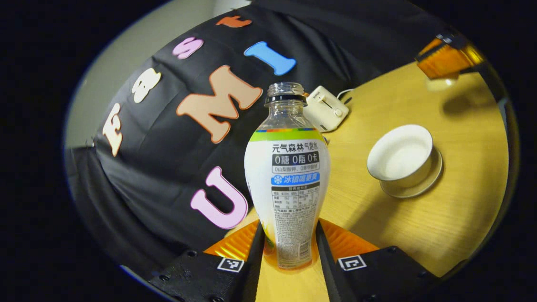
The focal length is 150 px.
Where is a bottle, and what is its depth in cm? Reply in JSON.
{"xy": [286, 151], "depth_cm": 8.1}
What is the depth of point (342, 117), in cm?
51.0
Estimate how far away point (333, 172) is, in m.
0.353
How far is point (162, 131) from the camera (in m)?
0.570
